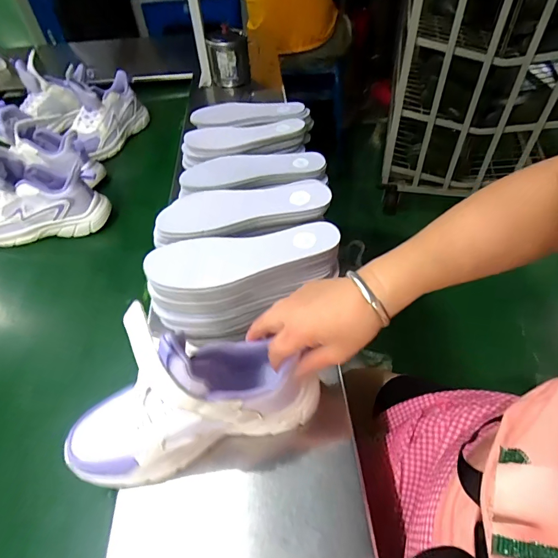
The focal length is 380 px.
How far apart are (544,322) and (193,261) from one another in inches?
60.65

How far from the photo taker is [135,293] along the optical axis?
0.54 metres

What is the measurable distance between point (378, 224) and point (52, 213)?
1.43 meters

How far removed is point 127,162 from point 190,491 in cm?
69.9

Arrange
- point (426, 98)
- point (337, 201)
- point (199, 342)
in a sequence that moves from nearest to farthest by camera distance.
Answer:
point (199, 342) → point (426, 98) → point (337, 201)

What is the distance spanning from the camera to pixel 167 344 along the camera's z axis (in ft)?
0.94

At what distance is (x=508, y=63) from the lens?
1.25 metres

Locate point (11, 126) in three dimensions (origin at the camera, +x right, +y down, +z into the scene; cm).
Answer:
(-46.6, -26.5, 65.7)

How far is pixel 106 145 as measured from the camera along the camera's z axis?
0.80m

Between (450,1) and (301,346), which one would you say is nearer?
(301,346)

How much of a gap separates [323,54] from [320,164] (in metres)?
1.25

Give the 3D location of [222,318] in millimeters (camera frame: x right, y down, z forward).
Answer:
(-68, 48, 453)

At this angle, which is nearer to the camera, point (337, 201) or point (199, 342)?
point (199, 342)

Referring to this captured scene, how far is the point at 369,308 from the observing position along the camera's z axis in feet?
0.97

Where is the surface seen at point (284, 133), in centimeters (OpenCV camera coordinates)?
(0.9, -26.2, 68.0)

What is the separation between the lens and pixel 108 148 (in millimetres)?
801

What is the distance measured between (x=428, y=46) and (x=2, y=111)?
123.2 cm

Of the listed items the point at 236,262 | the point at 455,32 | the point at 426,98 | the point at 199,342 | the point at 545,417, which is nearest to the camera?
the point at 545,417

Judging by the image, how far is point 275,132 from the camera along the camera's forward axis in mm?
683

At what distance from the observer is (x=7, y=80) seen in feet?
3.59

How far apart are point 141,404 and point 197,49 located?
2.840 feet

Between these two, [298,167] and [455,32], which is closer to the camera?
[298,167]

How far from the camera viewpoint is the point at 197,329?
46.1 cm
